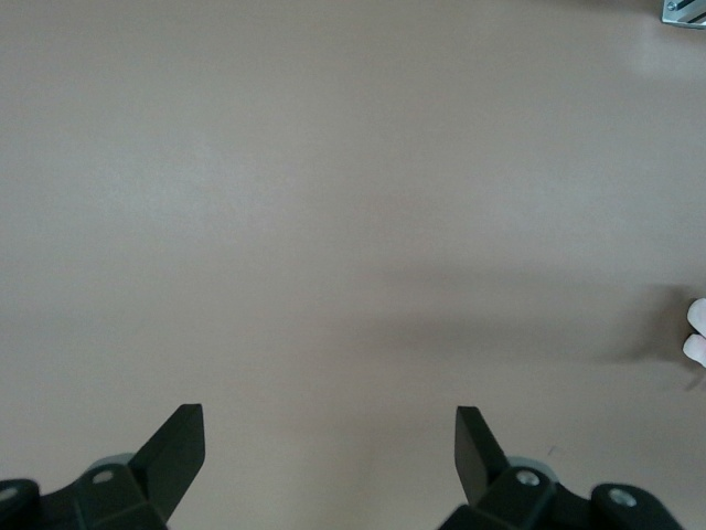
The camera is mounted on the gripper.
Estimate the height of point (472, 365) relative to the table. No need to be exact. 0 millimetres
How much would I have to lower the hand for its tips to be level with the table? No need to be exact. 452 millimetres
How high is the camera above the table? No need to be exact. 609 millimetres
